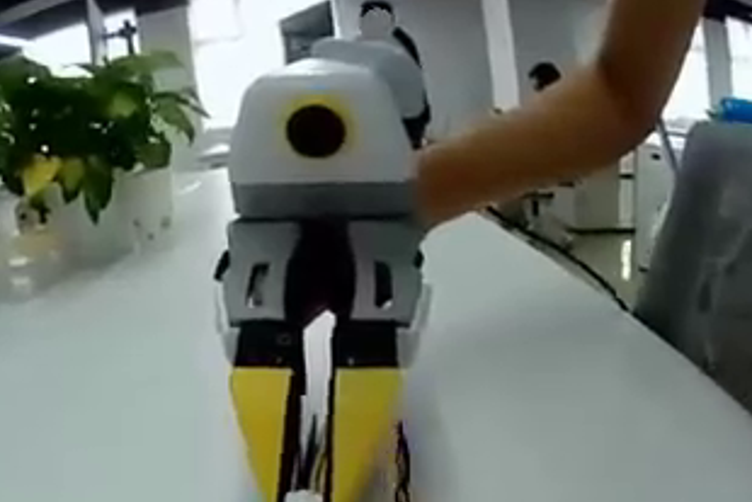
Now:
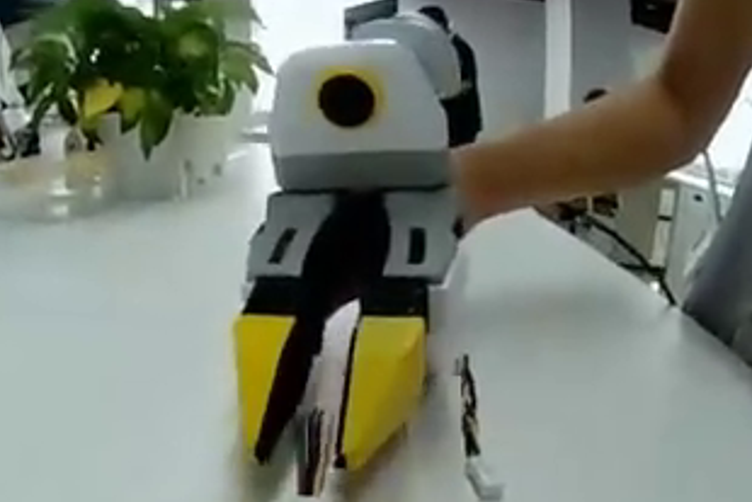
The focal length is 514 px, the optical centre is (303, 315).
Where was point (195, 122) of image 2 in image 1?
[137, 178]
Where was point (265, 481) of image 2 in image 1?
out of view
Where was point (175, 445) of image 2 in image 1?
out of view
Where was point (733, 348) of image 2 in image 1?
[689, 356]
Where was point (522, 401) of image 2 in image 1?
[467, 458]
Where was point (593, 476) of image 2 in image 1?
out of view
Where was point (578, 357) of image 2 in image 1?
[525, 395]
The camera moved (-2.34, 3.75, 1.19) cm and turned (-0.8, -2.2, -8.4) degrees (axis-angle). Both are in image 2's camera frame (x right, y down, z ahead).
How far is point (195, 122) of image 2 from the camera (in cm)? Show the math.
Match in image 1: (137, 178)
Lens distortion: too large to triangulate
Estimated depth ≈ 66.3 cm
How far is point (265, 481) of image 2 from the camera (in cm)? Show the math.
Match in image 1: out of view, so can't triangulate
Estimated depth ≈ 17.2 cm
